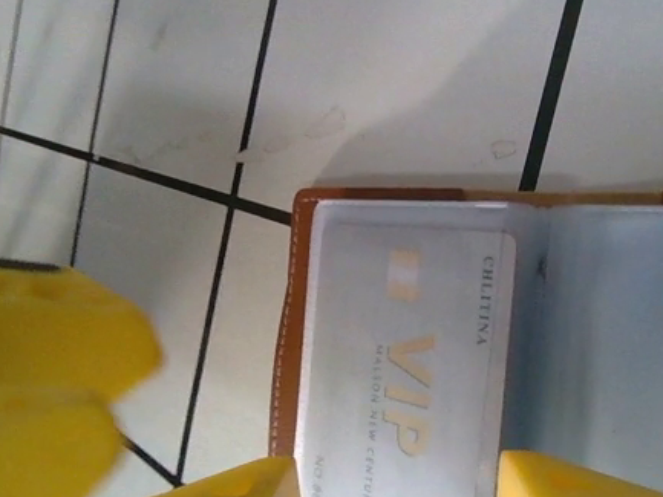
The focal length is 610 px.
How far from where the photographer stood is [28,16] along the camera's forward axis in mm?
318

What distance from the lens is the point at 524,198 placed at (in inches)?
5.19

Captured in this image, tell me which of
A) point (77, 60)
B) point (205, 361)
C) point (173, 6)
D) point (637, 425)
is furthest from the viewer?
point (77, 60)

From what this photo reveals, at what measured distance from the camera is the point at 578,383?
0.387 ft

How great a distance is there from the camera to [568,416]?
4.67 inches

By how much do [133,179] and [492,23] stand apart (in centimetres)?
15.6

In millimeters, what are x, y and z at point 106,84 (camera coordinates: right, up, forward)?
(-93, 68, 261)

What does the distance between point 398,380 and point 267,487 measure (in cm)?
6.1

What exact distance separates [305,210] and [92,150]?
0.432 ft

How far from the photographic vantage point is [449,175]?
14.6 centimetres

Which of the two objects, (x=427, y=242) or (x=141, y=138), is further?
(x=141, y=138)

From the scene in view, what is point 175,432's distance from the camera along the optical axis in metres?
0.215

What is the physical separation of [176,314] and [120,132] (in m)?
0.083

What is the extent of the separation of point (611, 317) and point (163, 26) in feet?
0.637

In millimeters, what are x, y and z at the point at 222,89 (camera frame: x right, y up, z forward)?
(-36, 53, 208)

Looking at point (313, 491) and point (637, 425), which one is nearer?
point (637, 425)

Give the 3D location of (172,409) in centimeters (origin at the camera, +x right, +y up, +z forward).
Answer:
(-5.6, -5.7, 21.7)

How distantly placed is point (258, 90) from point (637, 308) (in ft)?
0.434

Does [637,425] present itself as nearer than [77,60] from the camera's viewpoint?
Yes

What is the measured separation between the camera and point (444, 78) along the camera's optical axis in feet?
0.486

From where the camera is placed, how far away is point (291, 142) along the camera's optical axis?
184 millimetres

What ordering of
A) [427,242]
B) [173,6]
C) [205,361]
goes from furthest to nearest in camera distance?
[173,6], [205,361], [427,242]

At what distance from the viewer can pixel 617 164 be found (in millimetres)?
119
